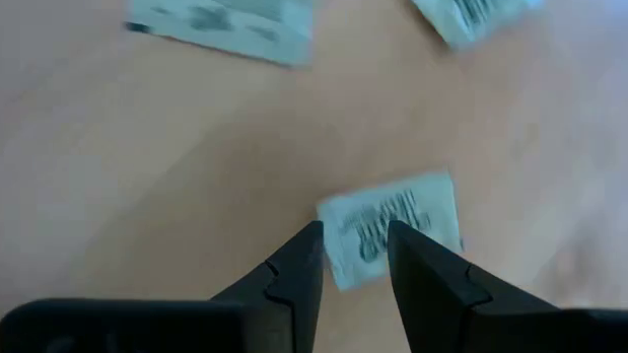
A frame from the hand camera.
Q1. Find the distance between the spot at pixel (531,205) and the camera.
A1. Around 15.3cm.

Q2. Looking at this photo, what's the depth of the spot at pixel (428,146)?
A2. The camera is 13.8cm from the spot at pixel (428,146).

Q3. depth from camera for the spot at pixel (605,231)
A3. Somewhere near 16.6cm.

